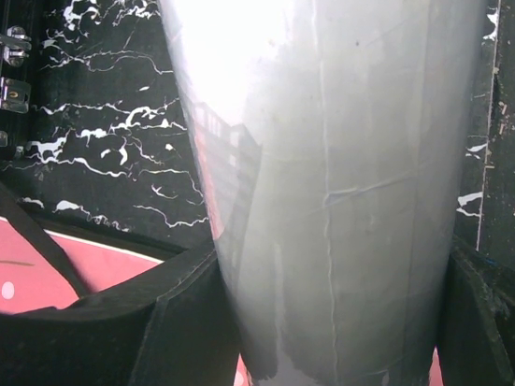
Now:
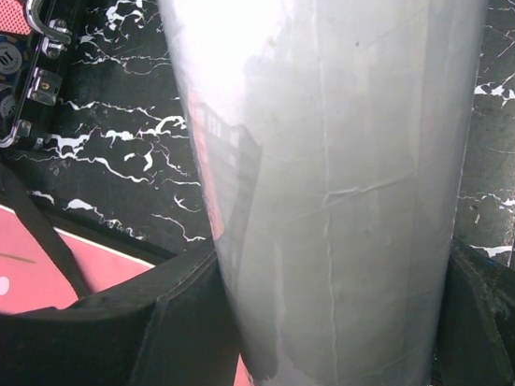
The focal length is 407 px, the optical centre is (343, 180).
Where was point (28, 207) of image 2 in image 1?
[19, 213]
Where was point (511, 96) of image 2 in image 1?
hidden
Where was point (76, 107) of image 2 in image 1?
[49, 112]
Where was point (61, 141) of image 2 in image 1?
[41, 147]
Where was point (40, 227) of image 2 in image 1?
[33, 232]
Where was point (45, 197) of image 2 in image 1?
[35, 203]
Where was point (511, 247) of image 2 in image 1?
[482, 193]
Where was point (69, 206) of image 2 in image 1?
[58, 208]
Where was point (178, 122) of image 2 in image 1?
[146, 113]
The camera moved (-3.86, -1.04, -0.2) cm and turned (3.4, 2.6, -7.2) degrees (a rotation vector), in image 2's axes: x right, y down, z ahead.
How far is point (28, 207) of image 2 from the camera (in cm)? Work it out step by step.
Match in image 1: (19, 213)
Lens distortion: too large to triangulate
Depth: about 35.2 cm
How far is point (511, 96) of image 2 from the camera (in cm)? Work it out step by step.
Match in image 1: hidden, so can't triangulate
Depth: about 29.9 cm
